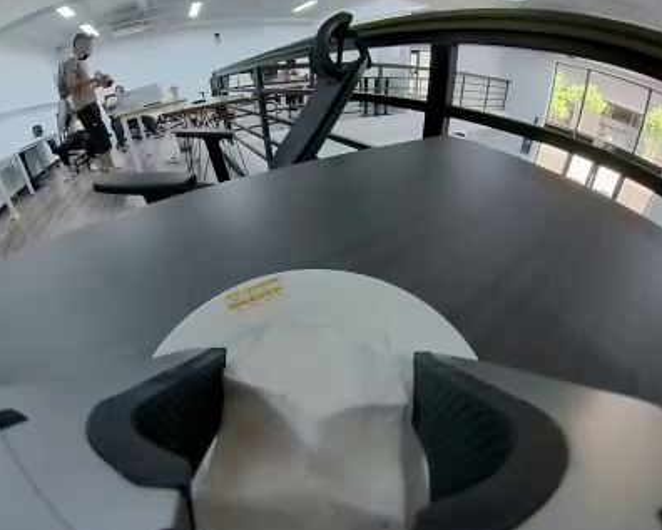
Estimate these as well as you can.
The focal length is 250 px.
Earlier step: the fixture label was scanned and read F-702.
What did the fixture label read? F-702
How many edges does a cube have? Twelve edges
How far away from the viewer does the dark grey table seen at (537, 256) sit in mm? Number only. 194
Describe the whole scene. A gripper with black fingers holds something white and crumpled above a dark tabletop, where a white round item with yellow markings lies. Behind it are an office chair, black railings and more desks, with a person standing on the left. Large windows on the right show green leaves outside.
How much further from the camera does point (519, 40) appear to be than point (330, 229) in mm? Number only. 74
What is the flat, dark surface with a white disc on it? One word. Table
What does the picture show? A gripper holds a crumpled white object over a white round item on a dark table, in a bright indoor space.
